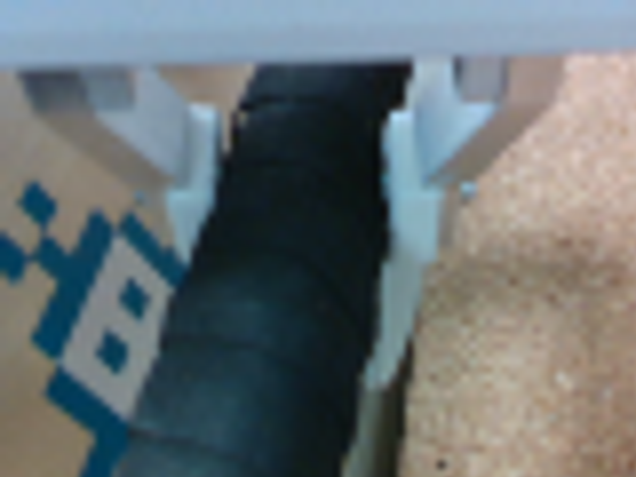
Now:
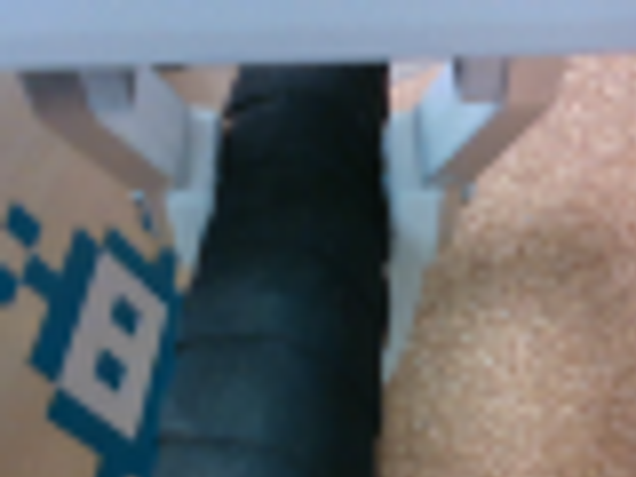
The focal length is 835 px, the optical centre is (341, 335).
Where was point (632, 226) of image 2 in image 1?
out of view
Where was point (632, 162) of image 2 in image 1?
out of view
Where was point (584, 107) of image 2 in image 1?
out of view
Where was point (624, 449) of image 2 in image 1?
out of view
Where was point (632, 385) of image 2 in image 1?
out of view
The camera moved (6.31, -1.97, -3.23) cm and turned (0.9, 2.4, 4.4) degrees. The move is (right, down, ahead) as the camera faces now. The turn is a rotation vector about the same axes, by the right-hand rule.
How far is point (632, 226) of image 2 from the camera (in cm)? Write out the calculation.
Same point in image 1: out of view, so can't triangulate
Depth by eye ≈ 29.8 cm
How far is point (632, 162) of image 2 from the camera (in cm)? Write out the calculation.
Same point in image 1: out of view, so can't triangulate
Depth by eye ≈ 31.6 cm
